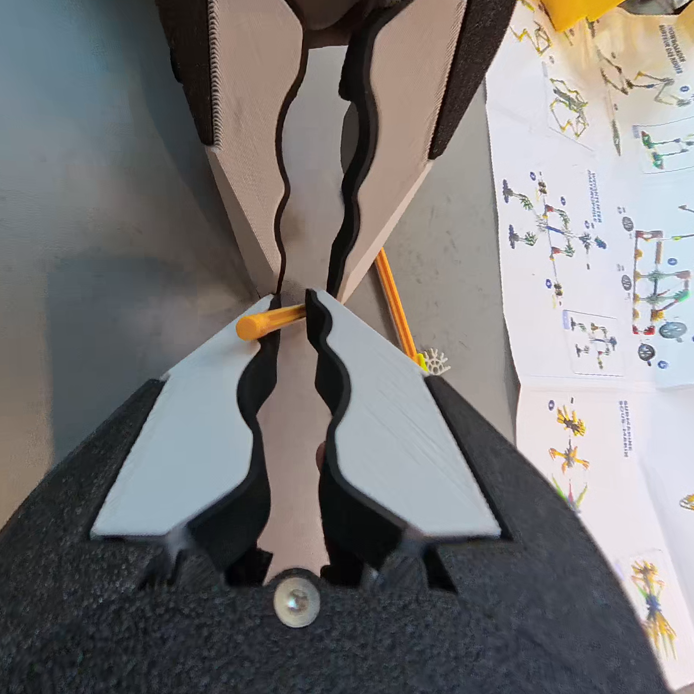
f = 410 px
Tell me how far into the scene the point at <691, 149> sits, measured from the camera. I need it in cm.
40.9 cm
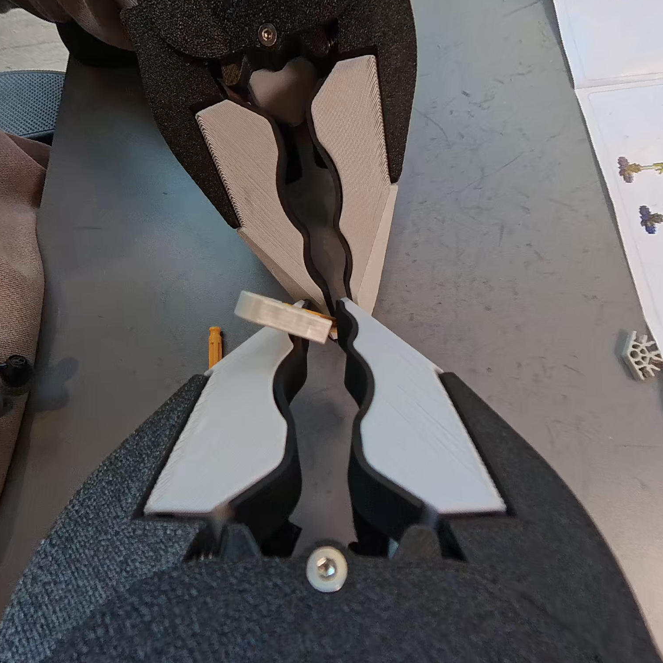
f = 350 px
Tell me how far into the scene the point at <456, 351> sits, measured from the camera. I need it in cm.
17.3 cm
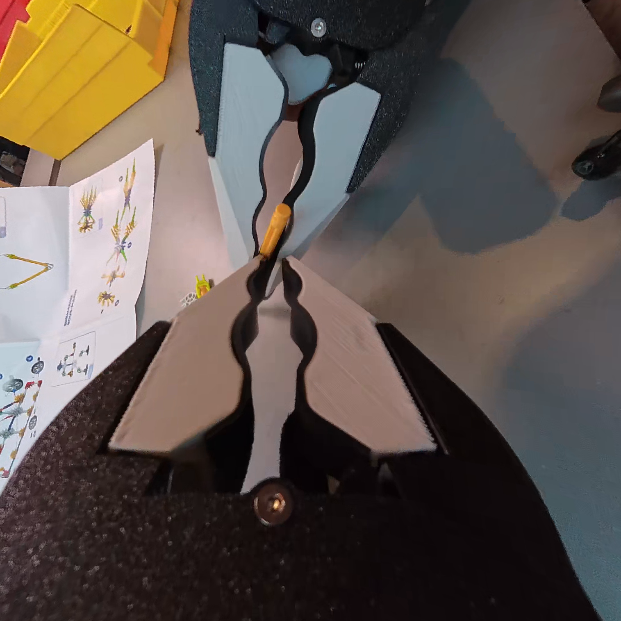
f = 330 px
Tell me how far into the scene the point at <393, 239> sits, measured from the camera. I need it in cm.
17.8 cm
